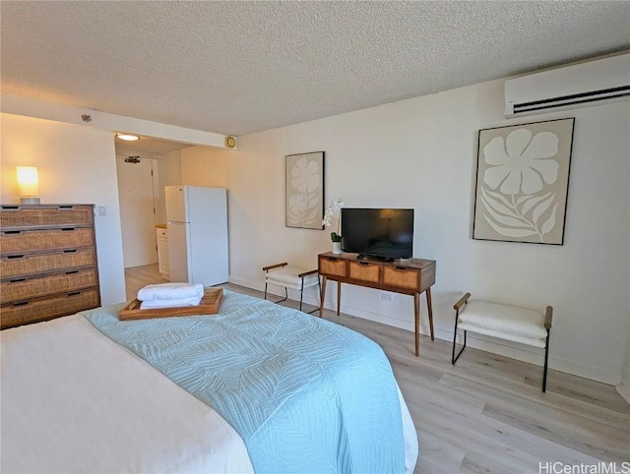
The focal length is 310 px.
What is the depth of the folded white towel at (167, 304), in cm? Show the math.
Opposite edges: (140, 306), (201, 301)
Actual size ≈ 36.5 cm
Size in pixels = √((201 − 140)² + (306 − 301)²) = 61 px
Distance = focal length × actual size ÷ size in pixels = 310 × 36.5 ÷ 61 = 185.5 cm
